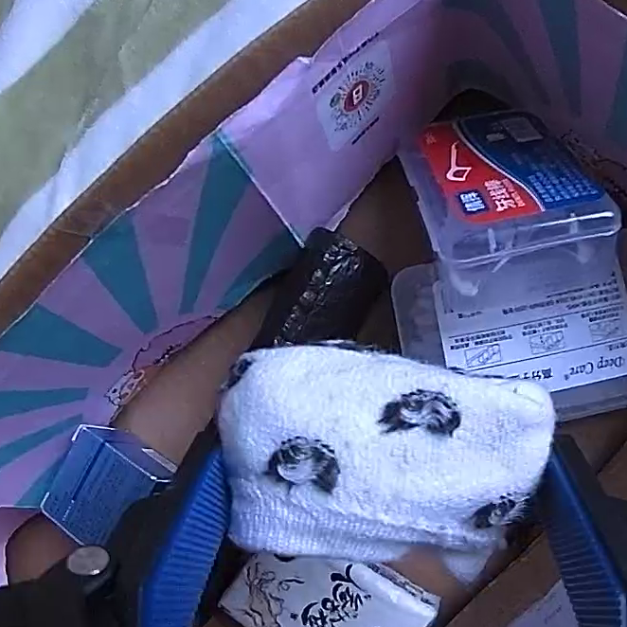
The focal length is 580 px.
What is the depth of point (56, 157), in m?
0.24
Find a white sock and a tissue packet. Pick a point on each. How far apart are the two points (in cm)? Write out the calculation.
White sock: pixel (356, 453), depth ≈ 10.4 cm
Tissue packet: pixel (345, 619), depth ≈ 17.1 cm
Gap in the image plane ≈ 7.8 cm
Depth gap = 17.1 − 10.4 = 6.7 cm
Straight-line distance = √(gap in the image plane² + depth gap²) = √(7.8² + 6.7²) = 10.3 cm
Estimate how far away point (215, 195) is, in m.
0.15
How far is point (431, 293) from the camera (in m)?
0.18
